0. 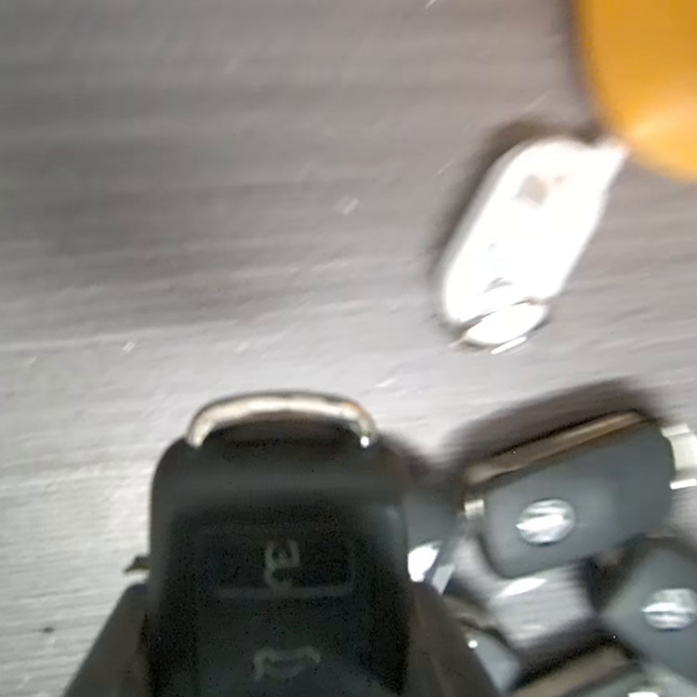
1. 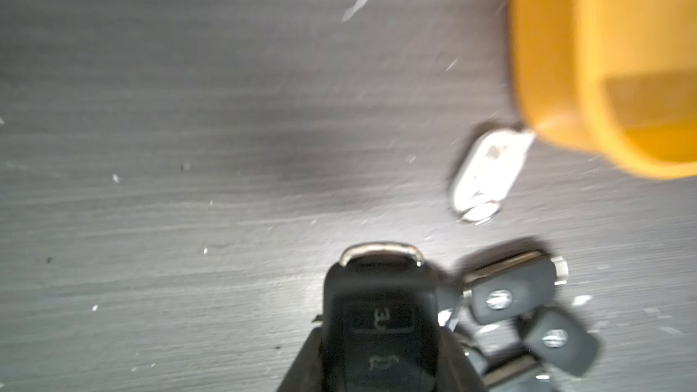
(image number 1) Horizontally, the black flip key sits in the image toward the right.
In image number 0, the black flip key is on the right.
